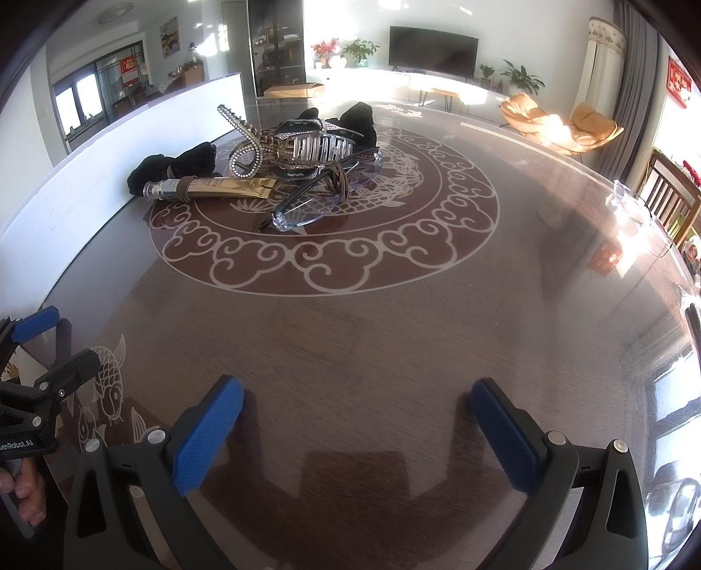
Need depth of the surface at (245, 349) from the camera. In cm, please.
12.4
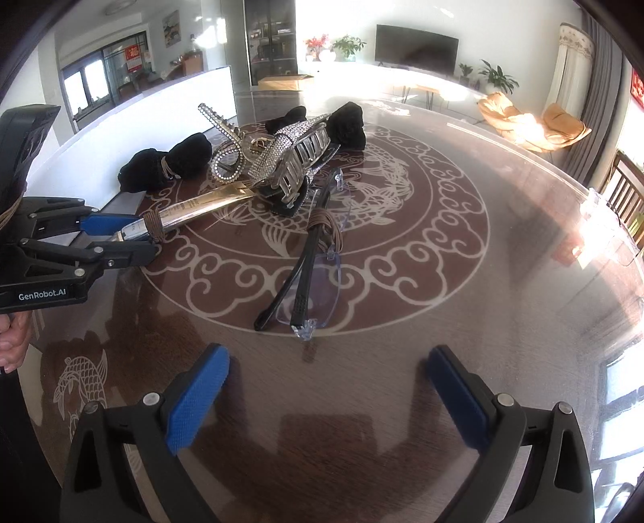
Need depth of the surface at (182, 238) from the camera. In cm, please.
16.7
